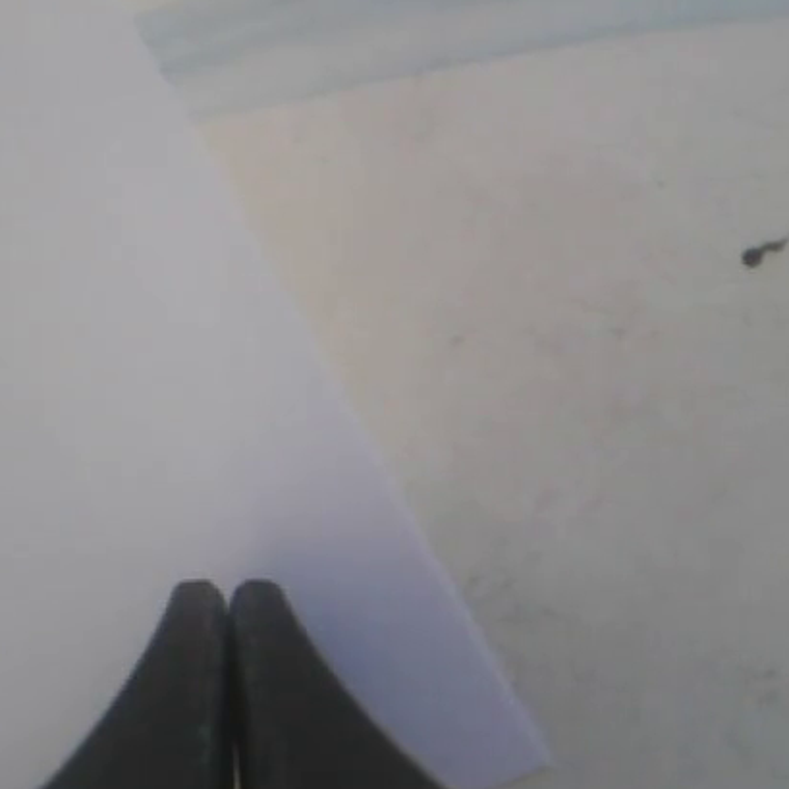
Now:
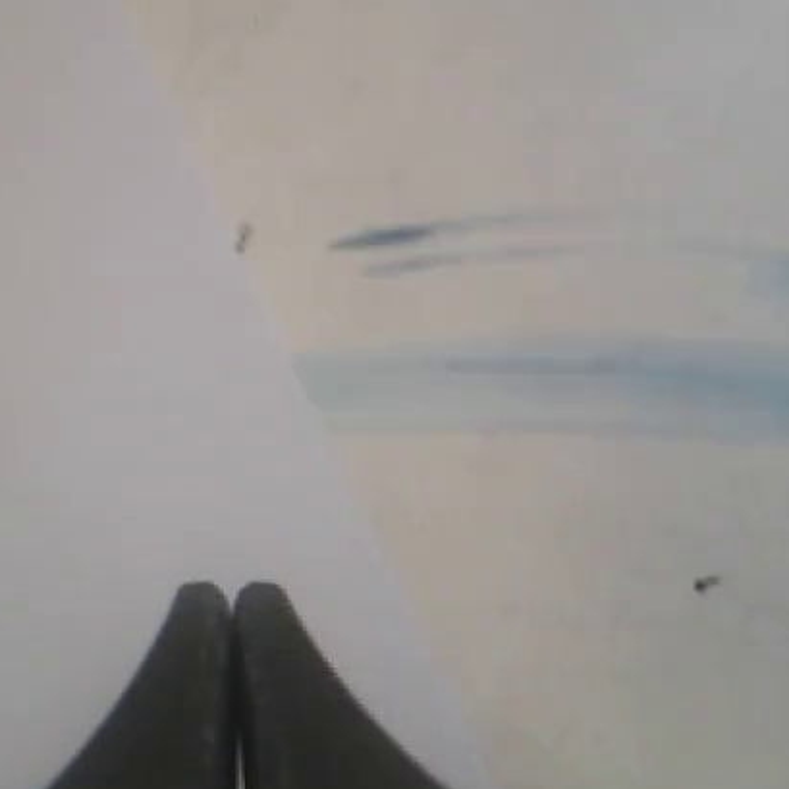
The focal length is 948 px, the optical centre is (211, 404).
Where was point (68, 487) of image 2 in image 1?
out of view
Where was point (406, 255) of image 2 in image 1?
out of view
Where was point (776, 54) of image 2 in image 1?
out of view
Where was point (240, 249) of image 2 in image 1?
out of view
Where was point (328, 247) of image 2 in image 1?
out of view
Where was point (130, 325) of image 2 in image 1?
out of view
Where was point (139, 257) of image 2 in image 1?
out of view
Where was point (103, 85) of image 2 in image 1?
out of view
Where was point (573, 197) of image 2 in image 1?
out of view
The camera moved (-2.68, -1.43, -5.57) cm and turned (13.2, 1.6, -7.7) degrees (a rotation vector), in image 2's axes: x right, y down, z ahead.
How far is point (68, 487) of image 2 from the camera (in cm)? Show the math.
Match in image 1: out of view, so can't triangulate
Depth by eye ≈ 22.5 cm
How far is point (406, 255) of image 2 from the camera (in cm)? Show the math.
Match in image 1: out of view, so can't triangulate
Depth by eye ≈ 19.4 cm
